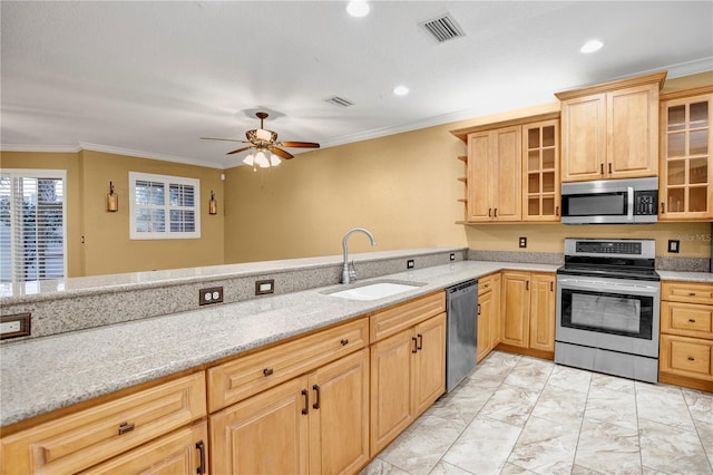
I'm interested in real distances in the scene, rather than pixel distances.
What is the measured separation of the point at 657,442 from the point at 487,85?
316cm

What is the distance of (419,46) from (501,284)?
7.80ft

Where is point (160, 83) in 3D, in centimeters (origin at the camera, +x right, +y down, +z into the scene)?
(-192, -151, 337)

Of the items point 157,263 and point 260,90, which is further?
point 157,263

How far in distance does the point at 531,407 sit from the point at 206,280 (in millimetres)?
2429

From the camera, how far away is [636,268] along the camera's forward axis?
10.6ft

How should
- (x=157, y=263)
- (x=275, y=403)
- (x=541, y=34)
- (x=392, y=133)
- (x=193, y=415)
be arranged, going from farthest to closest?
(x=157, y=263)
(x=392, y=133)
(x=541, y=34)
(x=275, y=403)
(x=193, y=415)

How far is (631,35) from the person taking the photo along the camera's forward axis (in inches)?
102

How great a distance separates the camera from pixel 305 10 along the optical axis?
228cm

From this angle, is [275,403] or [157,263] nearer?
[275,403]

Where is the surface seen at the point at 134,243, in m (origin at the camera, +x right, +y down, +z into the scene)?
(-3.95, 0.11, 6.10)

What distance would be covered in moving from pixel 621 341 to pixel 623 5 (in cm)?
257

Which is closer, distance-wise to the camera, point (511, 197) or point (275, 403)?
point (275, 403)

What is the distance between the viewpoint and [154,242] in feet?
21.0

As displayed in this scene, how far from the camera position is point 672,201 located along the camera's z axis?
10.0 ft

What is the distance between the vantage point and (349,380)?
168cm

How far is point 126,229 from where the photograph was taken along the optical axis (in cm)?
600

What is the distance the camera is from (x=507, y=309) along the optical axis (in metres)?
3.53

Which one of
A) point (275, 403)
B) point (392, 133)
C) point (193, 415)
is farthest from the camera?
point (392, 133)

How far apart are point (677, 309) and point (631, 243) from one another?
73 cm

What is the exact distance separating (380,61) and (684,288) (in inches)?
122

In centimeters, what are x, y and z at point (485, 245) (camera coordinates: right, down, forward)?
(158, 10, 423)

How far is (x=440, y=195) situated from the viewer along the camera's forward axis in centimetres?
450
